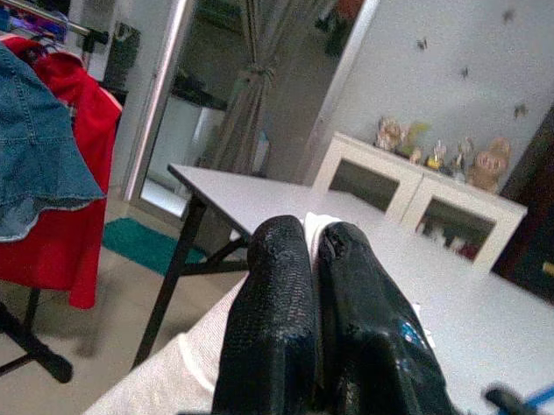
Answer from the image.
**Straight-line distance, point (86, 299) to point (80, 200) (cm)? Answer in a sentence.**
The distance is about 27.4 cm.

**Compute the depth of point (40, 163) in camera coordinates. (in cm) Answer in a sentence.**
It's roughly 66.8 cm from the lens.

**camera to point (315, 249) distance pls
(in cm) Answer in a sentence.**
I'd say 8.6 cm.

